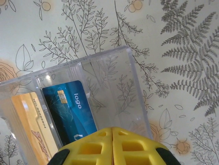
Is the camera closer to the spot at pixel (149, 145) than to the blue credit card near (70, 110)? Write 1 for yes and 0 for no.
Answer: 1
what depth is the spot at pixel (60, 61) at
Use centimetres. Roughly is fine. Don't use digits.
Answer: fourteen centimetres
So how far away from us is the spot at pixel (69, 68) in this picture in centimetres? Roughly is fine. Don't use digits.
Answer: fourteen centimetres
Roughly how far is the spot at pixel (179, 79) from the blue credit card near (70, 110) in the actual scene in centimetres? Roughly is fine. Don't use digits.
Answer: thirteen centimetres
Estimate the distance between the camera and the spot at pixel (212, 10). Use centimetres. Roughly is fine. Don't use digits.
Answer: sixteen centimetres
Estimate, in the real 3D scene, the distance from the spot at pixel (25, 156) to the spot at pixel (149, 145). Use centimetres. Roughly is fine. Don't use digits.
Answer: fourteen centimetres
